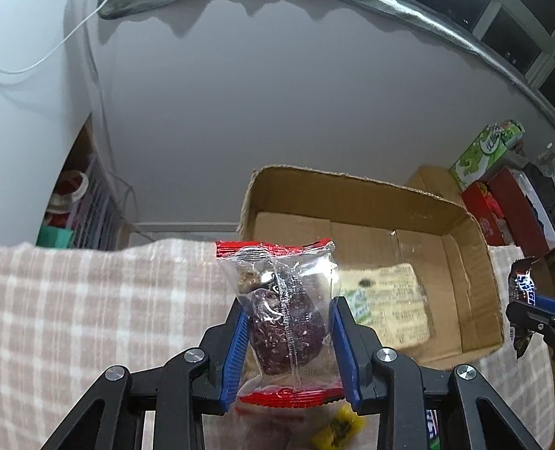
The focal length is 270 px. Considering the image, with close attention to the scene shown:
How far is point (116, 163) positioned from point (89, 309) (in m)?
0.60

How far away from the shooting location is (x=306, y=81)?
529 millimetres

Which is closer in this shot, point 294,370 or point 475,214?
point 294,370

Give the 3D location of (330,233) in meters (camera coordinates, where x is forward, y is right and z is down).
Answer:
(0.273, 0.053, 0.009)

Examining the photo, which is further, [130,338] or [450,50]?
[450,50]

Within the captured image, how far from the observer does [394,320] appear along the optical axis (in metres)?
0.20

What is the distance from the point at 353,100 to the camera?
1.903ft

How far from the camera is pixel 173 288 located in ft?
0.72

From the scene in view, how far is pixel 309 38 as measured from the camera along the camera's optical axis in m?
0.44

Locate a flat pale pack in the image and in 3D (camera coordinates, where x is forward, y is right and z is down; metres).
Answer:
(397, 307), at (0.203, 0.100, 0.069)

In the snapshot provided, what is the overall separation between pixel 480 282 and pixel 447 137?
0.65 m

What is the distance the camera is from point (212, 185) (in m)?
0.80

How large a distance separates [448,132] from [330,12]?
1.711 ft

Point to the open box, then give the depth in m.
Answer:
(468,259), 0.260 m

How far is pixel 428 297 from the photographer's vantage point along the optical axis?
0.26 metres

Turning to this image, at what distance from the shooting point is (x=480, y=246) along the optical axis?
242 mm

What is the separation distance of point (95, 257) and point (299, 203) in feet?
0.67

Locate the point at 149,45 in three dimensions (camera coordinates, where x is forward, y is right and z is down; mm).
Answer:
(402, -254, -351)

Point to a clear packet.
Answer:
[283,316]

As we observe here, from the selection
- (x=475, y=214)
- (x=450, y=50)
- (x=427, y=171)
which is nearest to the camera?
(x=450, y=50)
